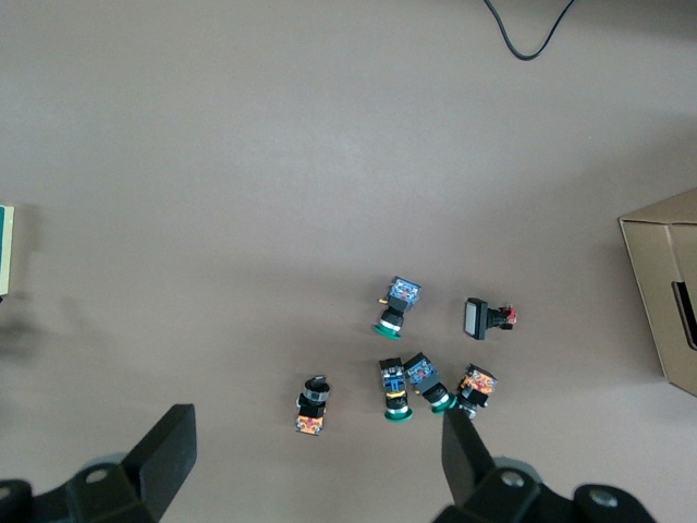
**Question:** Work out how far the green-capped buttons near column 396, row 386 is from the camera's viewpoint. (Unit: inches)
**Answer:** 21.8

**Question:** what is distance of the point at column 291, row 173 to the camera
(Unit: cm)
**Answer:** 55.4

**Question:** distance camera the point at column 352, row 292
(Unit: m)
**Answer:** 0.575

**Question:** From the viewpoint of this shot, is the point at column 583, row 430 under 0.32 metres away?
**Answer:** no

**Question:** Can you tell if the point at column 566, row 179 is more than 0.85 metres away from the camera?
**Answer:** no

